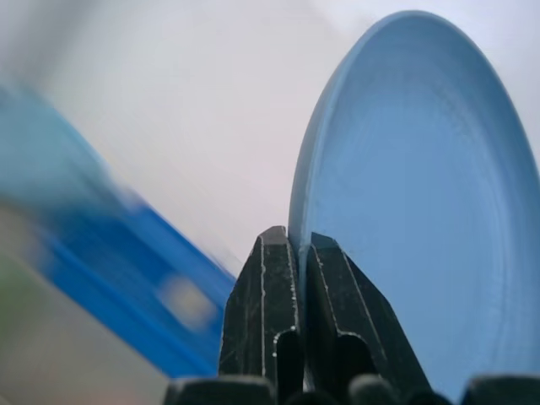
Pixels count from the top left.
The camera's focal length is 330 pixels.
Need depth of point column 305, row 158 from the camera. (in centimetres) 8.7
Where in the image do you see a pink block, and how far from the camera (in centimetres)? Not in this picture
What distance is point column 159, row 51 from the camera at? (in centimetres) 79.0
